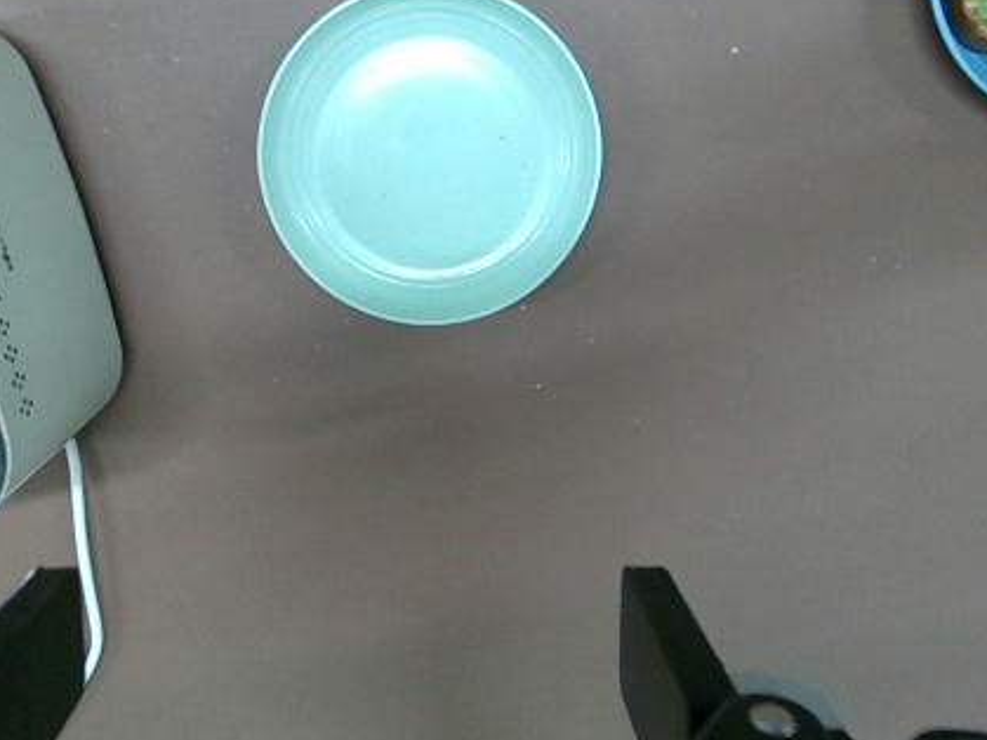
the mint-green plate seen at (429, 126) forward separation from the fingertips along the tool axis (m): 0.39
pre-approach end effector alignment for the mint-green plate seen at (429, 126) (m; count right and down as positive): +0.02, -0.10
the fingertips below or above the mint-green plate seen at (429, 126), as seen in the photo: below
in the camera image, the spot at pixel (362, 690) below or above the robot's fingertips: below
